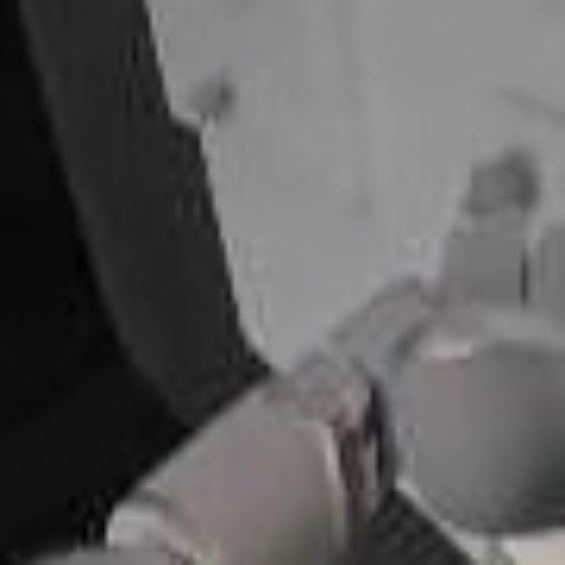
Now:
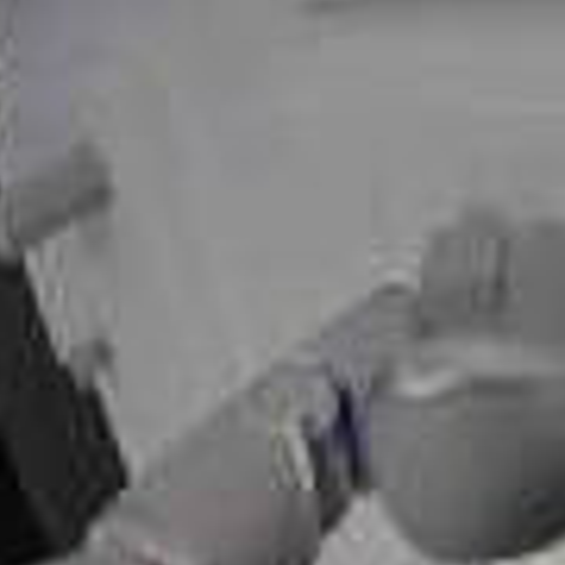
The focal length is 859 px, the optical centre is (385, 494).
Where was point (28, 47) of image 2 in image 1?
out of view
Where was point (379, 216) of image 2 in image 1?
out of view
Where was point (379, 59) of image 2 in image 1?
out of view
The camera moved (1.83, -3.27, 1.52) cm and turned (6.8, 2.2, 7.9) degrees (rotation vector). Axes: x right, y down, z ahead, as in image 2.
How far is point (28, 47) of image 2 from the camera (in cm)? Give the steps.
In image 1: out of view, so can't triangulate
Depth by eye ≈ 26.8 cm
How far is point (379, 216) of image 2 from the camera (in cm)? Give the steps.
In image 1: out of view, so can't triangulate
Depth by eye ≈ 16.3 cm
